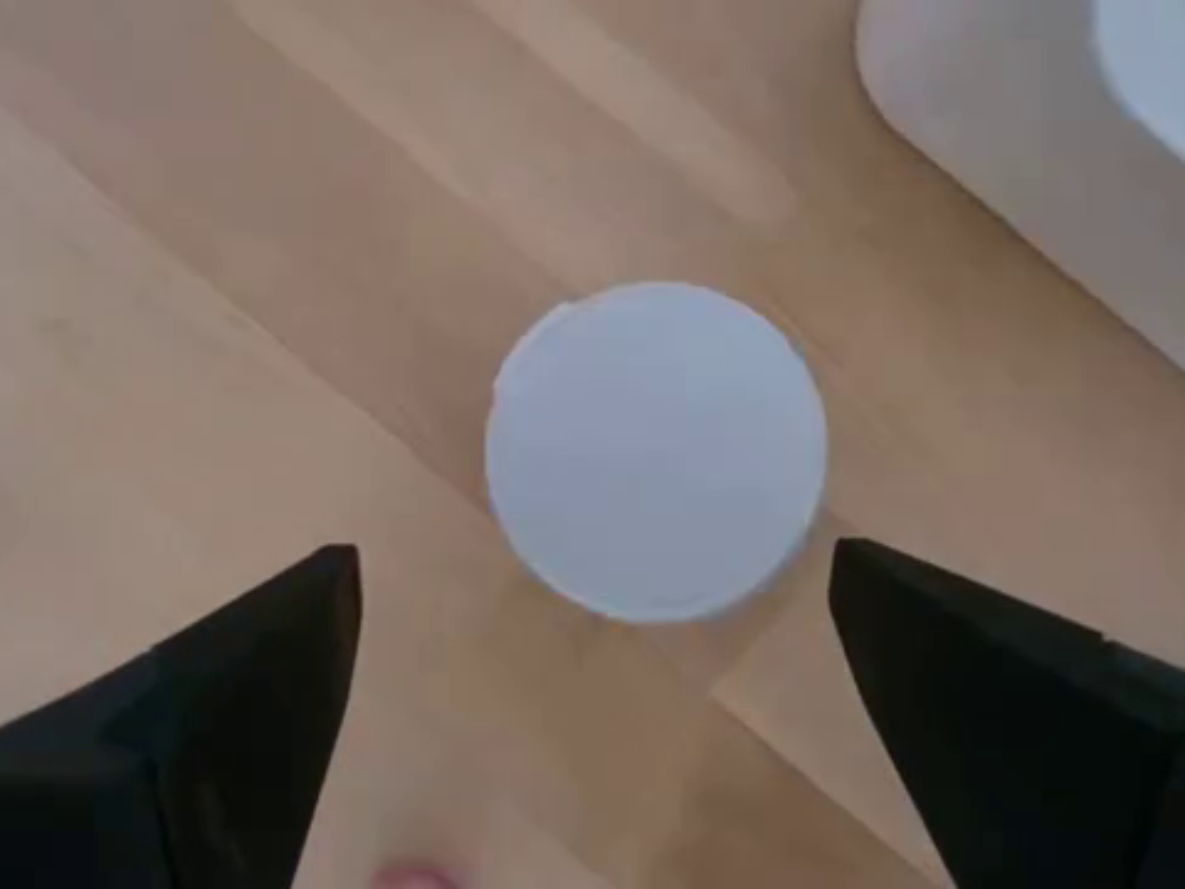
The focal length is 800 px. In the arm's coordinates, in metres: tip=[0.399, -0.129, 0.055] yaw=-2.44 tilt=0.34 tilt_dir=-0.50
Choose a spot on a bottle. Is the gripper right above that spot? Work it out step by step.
Bottle: pixel (652, 445)
Going straight down, the gripper lands at: (597, 577)
Offset right in the picture: about 0.007 m
Offset up in the picture: about 0.019 m
Picture right, in the arm's axes = (cos(yaw), sin(yaw)) = (cos(-2.44), sin(-2.44)) = (-0.764, -0.645)
Picture up, in the arm's axes = (-sin(yaw), cos(yaw)) = (0.645, -0.764)
Move = offset right * picture right + offset up * picture up = 0.007 * (-0.764, -0.645) + 0.019 * (0.645, -0.764) = (0.007, -0.019) m
Target = tip + move = (0.399, -0.129) + (0.007, -0.019) = (0.406, -0.148) m
Distance to move = sqrt(0.007^2 + (-0.019)^2) = 0.02025 m
Lined up (within 0.02 m)? 0.02025 >= 0.02, so no
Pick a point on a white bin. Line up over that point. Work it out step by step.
White bin: pixel (1122, 174)
Going straight down, the gripper lands at: (597, 577)
Offset right in the picture: about 0.076 m
Offset up in the picture: about 0.059 m
Picture right, in the arm's axes = (cos(yaw), sin(yaw)) = (cos(-2.44), sin(-2.44)) = (-0.764, -0.645)
Picture up, in the arm's axes = (-sin(yaw), cos(yaw)) = (0.645, -0.764)
Move = offset right * picture right + offset up * picture up = 0.076 * (-0.764, -0.645) + 0.059 * (0.645, -0.764) = (-0.020, -0.094) m
Target = tip + move = (0.399, -0.129) + (-0.020, -0.094) = (0.379, -0.223) m
Distance to move = sqrt((-0.020)^2 + (-0.094)^2) = 0.096 m
Lined up before the move (within 0.02 m)? 0.096 >= 0.02, so no
